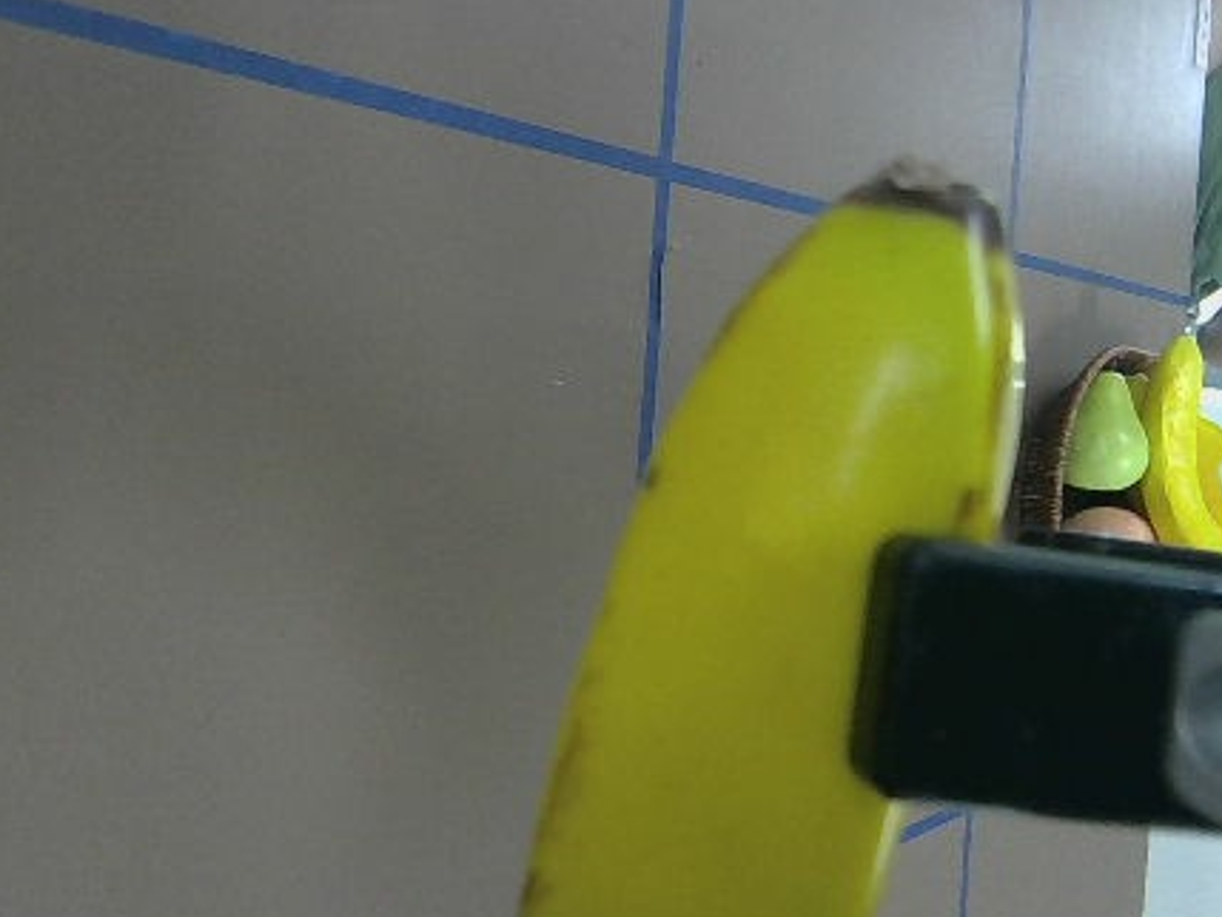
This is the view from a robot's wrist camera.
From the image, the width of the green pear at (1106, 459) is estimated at 5 centimeters.
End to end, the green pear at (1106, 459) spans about 9 centimeters.
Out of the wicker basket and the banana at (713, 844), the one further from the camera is the wicker basket.
